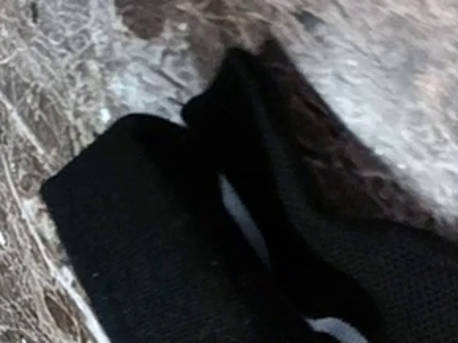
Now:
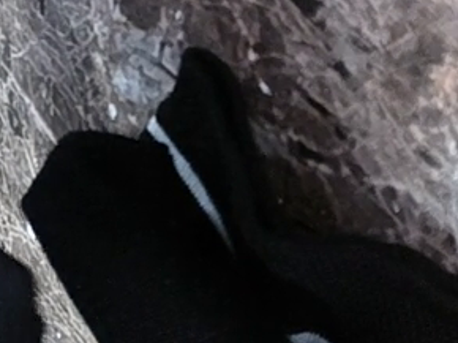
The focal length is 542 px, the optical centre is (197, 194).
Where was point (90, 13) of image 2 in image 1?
[89, 22]
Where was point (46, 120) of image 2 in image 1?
[29, 126]
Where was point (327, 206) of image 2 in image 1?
[319, 197]
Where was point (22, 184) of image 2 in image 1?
out of view
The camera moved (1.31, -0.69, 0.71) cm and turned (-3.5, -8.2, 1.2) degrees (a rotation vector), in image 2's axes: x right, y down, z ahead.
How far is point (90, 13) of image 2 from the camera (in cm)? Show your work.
Match in image 1: (89, 22)
Lens distortion: too large to triangulate
Estimated depth ≈ 10.3 cm
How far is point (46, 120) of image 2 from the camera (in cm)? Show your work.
Match in image 1: (29, 126)
Lens distortion: too large to triangulate
Estimated depth ≈ 12.8 cm
